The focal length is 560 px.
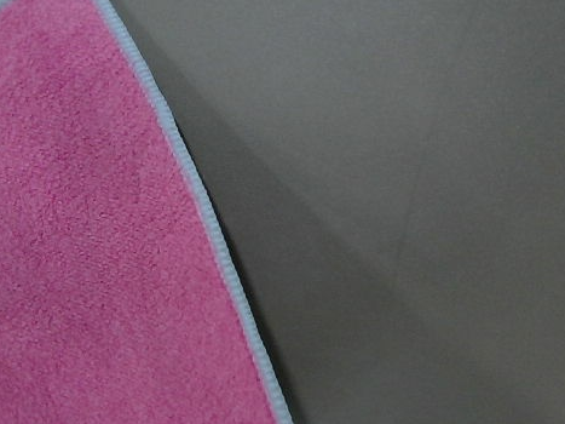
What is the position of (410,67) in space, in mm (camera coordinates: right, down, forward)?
(46, -52, 203)

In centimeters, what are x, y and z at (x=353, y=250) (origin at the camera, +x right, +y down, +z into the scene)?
(2.6, 1.4, 20.5)

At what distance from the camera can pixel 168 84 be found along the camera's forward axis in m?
0.22

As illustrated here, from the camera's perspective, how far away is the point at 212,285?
209 mm

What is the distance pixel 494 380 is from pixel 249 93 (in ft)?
0.45

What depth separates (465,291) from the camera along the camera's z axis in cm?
19.6

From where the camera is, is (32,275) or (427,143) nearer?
(427,143)

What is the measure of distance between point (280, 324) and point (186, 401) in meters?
0.04

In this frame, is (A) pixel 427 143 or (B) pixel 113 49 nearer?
(A) pixel 427 143

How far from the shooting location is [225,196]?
0.22m

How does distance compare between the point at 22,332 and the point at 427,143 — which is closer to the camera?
the point at 427,143

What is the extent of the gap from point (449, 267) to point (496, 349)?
0.105ft

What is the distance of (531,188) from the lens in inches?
7.58

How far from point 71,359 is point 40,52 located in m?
0.13

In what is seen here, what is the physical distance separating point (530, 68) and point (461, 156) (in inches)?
1.45

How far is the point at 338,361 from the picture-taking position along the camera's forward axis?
20.5 cm

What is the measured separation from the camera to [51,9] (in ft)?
0.76

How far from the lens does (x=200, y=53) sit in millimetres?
220

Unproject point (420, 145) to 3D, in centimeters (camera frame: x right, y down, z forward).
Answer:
(4.9, -2.3, 20.1)

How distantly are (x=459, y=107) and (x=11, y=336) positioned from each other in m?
0.20

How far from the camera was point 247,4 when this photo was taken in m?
0.22
